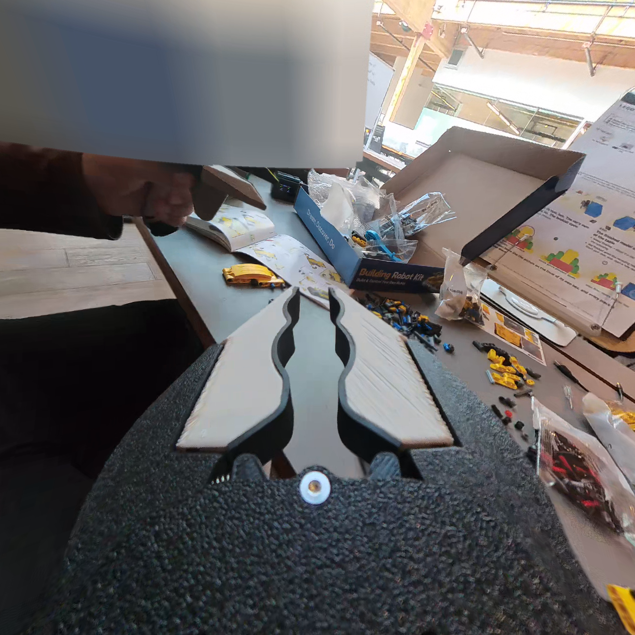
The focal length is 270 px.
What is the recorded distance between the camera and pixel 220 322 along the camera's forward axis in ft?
0.948

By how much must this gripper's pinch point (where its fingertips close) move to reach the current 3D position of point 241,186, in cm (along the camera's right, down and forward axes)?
(-7.3, -11.2, 10.5)

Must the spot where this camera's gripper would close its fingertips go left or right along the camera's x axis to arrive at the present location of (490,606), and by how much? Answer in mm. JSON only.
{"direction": "right", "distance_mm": 25}

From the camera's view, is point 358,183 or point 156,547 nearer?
point 156,547

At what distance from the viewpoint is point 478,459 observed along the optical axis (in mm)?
61

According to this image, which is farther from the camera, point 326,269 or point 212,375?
point 326,269

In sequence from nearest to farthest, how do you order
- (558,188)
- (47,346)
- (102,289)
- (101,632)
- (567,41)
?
(101,632) → (47,346) → (558,188) → (102,289) → (567,41)

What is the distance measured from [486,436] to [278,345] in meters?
0.066

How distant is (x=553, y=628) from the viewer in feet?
0.121

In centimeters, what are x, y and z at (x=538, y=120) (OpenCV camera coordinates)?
(413.8, -369.1, 499.3)

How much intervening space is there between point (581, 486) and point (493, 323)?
31.2 cm

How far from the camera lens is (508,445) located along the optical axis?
0.208ft

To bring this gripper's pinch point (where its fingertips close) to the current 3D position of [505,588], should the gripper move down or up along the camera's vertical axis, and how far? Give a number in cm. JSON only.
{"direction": "down", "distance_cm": 5.5}

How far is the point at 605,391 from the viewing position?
0.456m

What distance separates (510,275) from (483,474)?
23.86 inches

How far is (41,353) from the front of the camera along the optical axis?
28.6 cm

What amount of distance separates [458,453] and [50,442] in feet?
1.044

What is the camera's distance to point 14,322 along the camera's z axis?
30.6 cm

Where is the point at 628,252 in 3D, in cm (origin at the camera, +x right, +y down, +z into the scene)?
(55.1, -11.5, 47.2)

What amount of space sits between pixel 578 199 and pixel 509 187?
127 mm

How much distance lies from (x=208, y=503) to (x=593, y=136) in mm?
870

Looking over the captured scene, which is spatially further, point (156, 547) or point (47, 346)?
point (47, 346)

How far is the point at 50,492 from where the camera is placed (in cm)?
19.8

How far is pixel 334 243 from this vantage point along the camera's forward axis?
1.559 feet

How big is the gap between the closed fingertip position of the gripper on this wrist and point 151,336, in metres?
0.315

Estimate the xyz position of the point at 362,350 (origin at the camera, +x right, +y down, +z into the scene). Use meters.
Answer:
(0.016, 0.012, 0.092)

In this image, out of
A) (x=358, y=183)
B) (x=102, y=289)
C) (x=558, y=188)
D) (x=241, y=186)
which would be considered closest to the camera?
(x=241, y=186)
